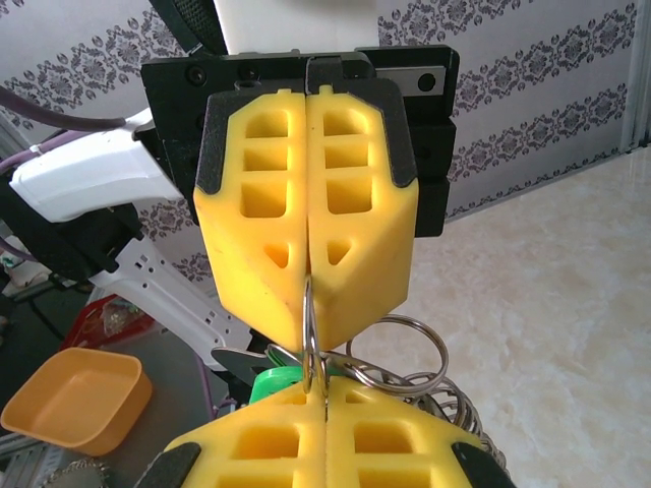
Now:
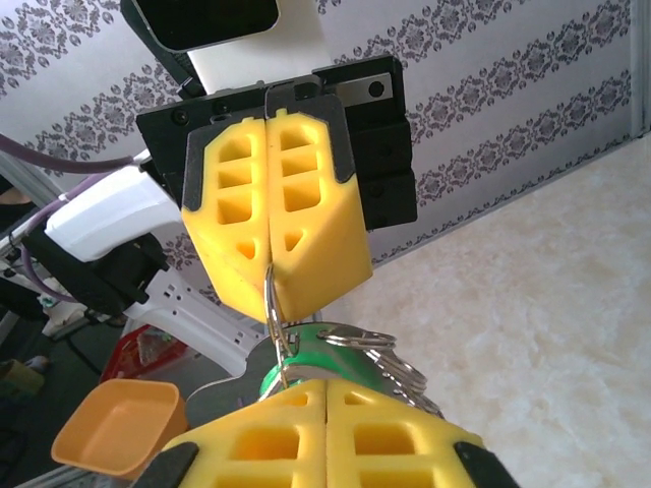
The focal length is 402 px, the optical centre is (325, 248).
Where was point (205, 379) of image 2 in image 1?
[170, 356]
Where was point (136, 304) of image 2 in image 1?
[104, 272]
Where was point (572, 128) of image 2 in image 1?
[564, 136]
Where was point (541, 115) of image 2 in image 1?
[536, 119]
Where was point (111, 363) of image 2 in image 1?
[74, 330]
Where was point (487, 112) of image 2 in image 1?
[483, 110]
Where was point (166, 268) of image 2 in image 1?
[140, 238]
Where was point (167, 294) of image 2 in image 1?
[138, 265]
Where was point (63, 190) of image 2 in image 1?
[32, 142]
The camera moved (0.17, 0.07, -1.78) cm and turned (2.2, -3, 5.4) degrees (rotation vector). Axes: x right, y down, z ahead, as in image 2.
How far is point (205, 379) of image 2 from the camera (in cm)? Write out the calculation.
In image 1: (170, 356)
Lens distortion: small
With the camera's turn undone = (170, 356) rotated by (-2.2, 3, -5.4) degrees = (203, 384)
Parallax in y = 384 - 379 = 5 px, too small to triangulate
Depth: about 80.4 cm
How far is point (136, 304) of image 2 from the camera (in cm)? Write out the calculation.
In image 1: (104, 272)
Lens distortion: small
With the camera's turn undone = (104, 272) rotated by (-2.2, 3, -5.4) degrees = (134, 306)
Parallax in x = 134 - 136 = -2 px, too small to triangulate
Depth: about 43.7 cm
